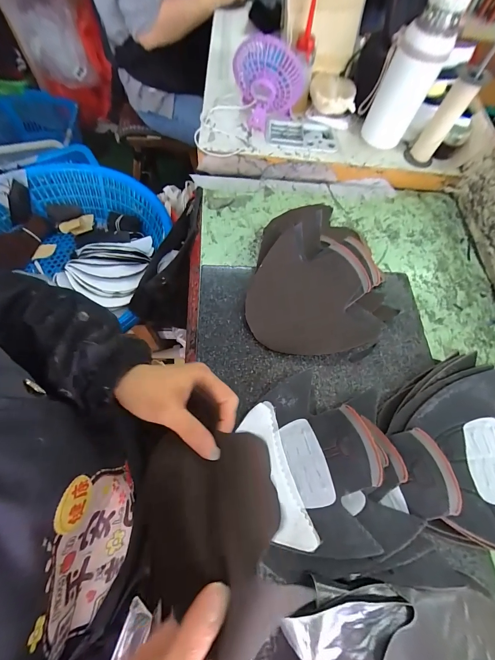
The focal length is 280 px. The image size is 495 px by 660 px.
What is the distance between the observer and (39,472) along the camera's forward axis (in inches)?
7.79

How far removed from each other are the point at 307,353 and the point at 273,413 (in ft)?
0.31

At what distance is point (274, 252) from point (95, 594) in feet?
1.41

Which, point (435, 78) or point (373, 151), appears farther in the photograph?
point (373, 151)

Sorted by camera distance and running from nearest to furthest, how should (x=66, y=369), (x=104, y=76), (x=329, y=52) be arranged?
1. (x=66, y=369)
2. (x=329, y=52)
3. (x=104, y=76)

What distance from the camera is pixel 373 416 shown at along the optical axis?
342 mm

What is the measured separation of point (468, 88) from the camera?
1.516 ft

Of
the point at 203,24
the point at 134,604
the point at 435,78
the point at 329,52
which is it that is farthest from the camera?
the point at 203,24

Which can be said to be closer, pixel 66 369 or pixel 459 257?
pixel 66 369

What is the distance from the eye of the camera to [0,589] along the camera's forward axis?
166mm

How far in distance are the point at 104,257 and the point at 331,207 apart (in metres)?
0.49

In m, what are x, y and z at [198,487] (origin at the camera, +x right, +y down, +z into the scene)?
(-0.041, 0.133, 0.235)

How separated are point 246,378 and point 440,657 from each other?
0.32 m

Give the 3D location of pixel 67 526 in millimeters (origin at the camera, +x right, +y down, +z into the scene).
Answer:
(-143, 156, 221)

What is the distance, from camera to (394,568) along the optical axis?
28.2cm

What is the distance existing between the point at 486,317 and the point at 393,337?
0.21 metres

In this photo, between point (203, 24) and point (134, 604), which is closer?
point (134, 604)

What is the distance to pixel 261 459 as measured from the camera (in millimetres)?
237

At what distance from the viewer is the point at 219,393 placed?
250mm

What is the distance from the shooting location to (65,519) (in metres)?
0.22

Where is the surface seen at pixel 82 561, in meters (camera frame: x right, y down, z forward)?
(-0.144, 0.201, 0.243)

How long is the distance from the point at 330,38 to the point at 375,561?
815 millimetres

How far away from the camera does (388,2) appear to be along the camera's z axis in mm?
505
